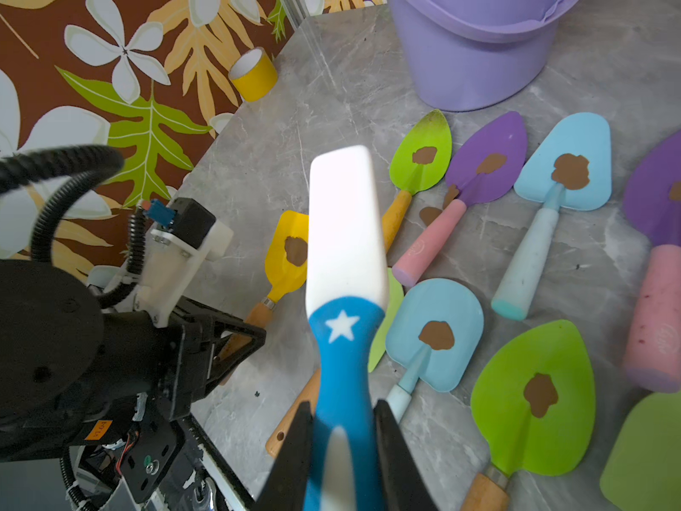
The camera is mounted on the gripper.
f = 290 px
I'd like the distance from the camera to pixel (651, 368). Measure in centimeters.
17 cm
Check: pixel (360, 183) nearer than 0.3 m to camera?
yes
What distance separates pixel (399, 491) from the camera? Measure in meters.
0.06 m
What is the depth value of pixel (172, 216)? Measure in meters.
0.22 m
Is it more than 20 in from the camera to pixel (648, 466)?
no
